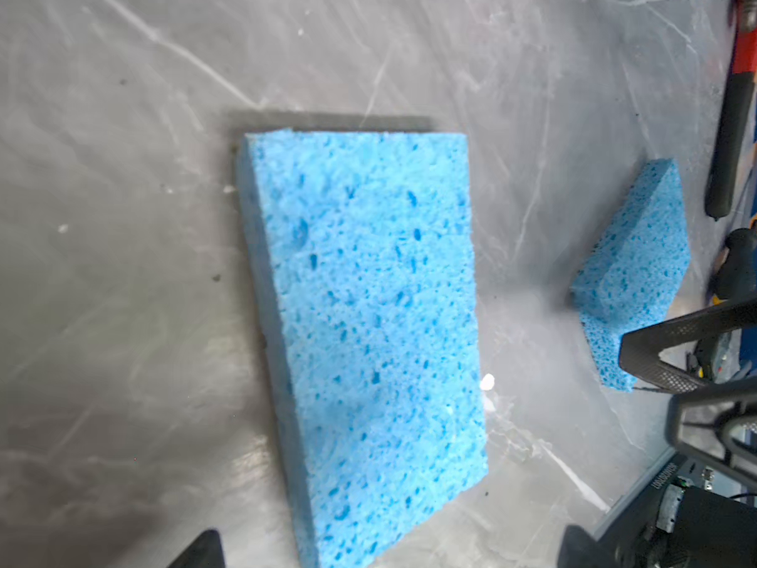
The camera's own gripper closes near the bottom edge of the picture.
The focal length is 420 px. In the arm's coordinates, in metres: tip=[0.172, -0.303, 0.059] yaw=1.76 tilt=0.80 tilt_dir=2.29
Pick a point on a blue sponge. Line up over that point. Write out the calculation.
Blue sponge: pixel (356, 205)
Where the gripper would land: (321, 496)
Offset right in the image ≈ 0.012 m
Offset up in the image ≈ 0.075 m
Image right, in the arm's axes = (cos(yaw), sin(yaw)) = (cos(1.76), sin(1.76)) = (-0.188, 0.982)
Image up, in the arm's axes = (-sin(yaw), cos(yaw)) = (-0.982, -0.188)
Move = offset right × image right + offset up × image up = 0.012 × (-0.188, 0.982) + 0.075 × (-0.982, -0.188) = (-0.076, -0.002) m
New position = tip + move = (0.172, -0.303) + (-0.076, -0.002) = (0.096, -0.305) m
Distance to move = √((-0.076)² + (-0.002)²) = 0.076 m
Lined up before the move (within 0.02 m)? 0.076 ≥ 0.02, so no
